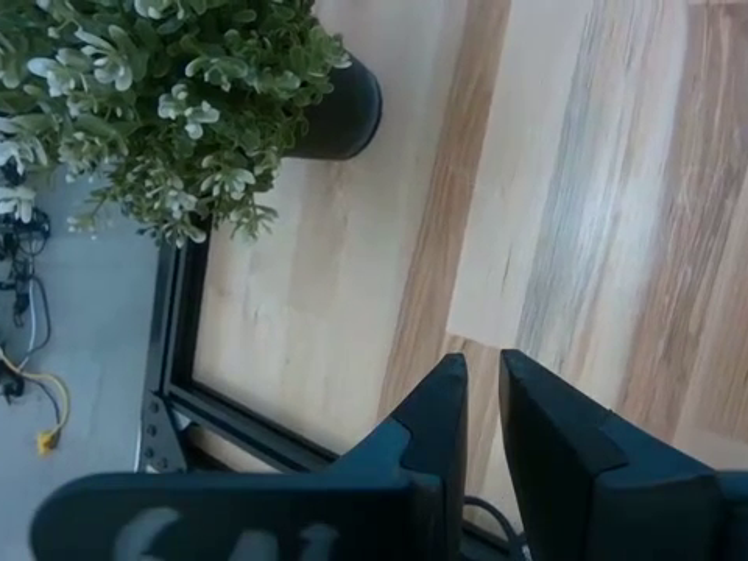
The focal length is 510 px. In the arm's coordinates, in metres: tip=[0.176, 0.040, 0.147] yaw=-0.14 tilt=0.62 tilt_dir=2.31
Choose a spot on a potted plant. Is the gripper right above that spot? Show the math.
Potted plant: pixel (164, 94)
Going straight down, the gripper lands at: (613, 331)
Gap right in the image ≈ -0.115 m
Gap up in the image ≈ 0.086 m
Image right, in the arm's axes = (cos(yaw), sin(yaw)) = (cos(-0.14), sin(-0.14)) = (0.990, -0.140)
Image up, in the arm's axes = (-sin(yaw), cos(yaw)) = (0.140, 0.990)
Move = gap right × image right + gap up × image up = -0.115 × (0.990, -0.140) + 0.086 × (0.140, 0.990) = (-0.102, 0.101) m
Target = tip + move = (0.176, 0.040) + (-0.102, 0.101) = (0.074, 0.141) m
Length of the move = √((-0.102)² + 0.101²) = 0.144 m
Lined up (within 0.02 m)? 0.144 ≥ 0.02, so no
